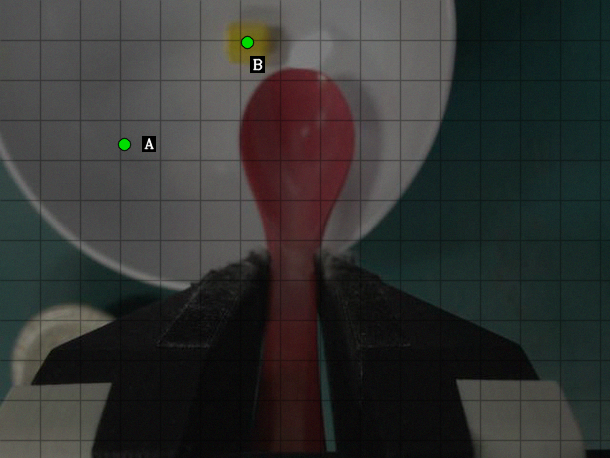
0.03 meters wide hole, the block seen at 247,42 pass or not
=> yes
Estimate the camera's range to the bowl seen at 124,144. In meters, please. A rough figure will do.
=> 0.23
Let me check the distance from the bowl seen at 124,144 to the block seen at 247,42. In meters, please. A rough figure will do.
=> 0.06
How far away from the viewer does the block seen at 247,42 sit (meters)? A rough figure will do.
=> 0.22
